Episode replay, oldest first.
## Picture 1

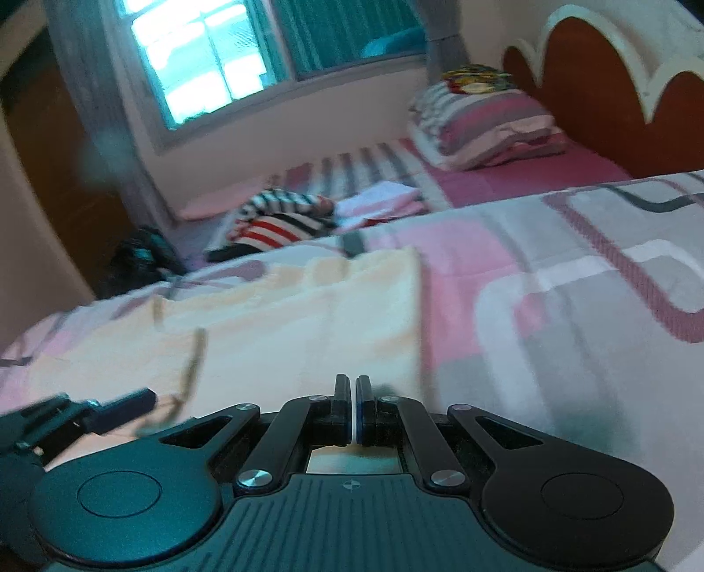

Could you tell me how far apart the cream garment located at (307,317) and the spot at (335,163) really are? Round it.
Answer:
1.5 metres
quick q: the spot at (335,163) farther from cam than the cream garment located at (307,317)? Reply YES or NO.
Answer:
YES
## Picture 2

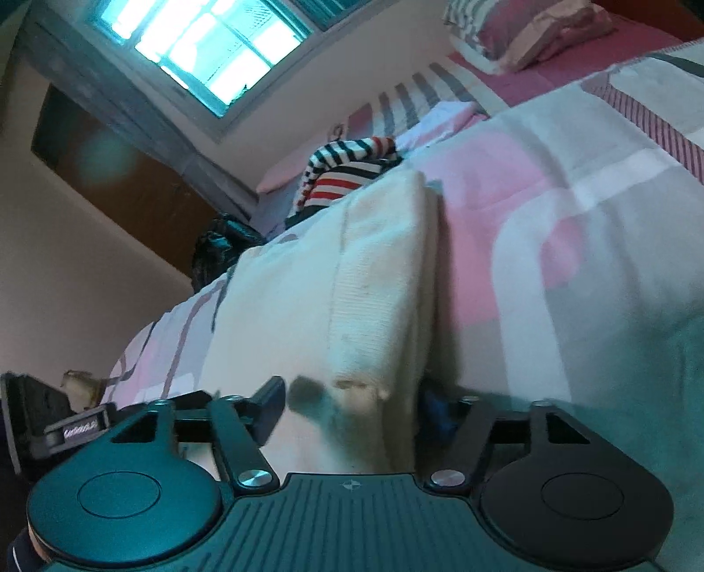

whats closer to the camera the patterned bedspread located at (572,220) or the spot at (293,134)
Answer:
the patterned bedspread located at (572,220)
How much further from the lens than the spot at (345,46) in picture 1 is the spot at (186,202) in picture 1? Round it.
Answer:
0.4 metres
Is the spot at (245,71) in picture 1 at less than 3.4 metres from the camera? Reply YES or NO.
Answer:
YES
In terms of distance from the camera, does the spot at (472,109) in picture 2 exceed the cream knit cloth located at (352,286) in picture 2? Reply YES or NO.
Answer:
YES
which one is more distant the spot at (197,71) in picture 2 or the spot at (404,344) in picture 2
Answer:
the spot at (197,71) in picture 2
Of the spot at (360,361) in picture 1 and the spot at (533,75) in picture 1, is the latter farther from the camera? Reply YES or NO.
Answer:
YES
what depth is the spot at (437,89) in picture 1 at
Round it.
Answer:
1.2 metres
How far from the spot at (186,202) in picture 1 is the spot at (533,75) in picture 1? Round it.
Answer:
2.0 metres
